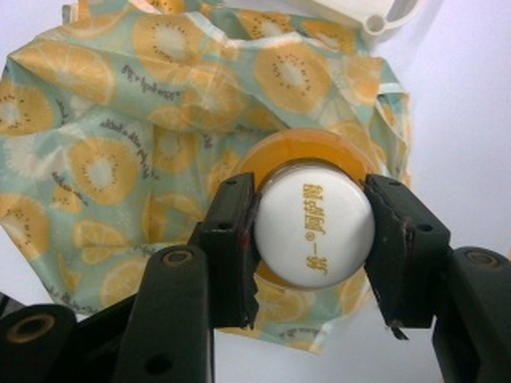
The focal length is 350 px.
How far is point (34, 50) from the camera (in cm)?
19.2
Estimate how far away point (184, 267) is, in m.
0.07
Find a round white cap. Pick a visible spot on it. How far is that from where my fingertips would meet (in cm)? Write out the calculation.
Where the fingertips would meet: at (307, 214), depth ≈ 11.4 cm
Round white cap: at (313, 222), depth ≈ 9.2 cm
Ahead = object depth - fingertip depth = 9.2 - 11.4 = -2.2 cm
Right of the fingertips ≈ 0.0 cm
Down from the fingertips ≈ 0.1 cm
Distance = √(ahead² + right² + down²) = √((-2.2)² + 0.0² + 0.1²) = 2.2 cm
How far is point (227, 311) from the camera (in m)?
0.08
